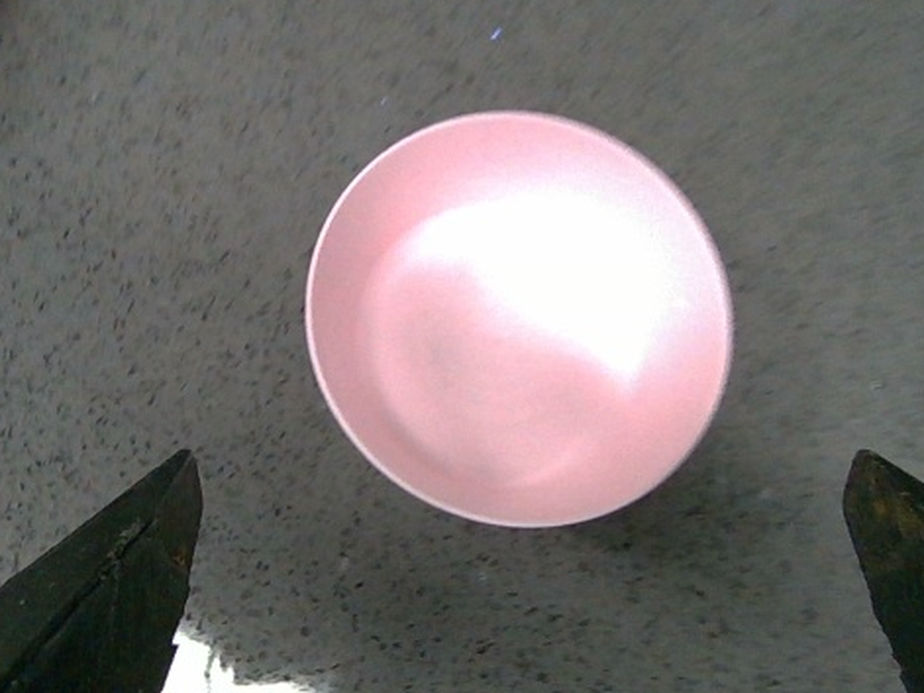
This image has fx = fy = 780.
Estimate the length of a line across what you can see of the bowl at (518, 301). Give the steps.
Physical span: about 12.1 cm
Edges: (307, 319), (730, 319)
Apparent span = 730 - 307 = 423 px
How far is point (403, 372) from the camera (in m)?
0.250
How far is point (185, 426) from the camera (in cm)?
24.3
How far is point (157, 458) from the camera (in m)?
0.239
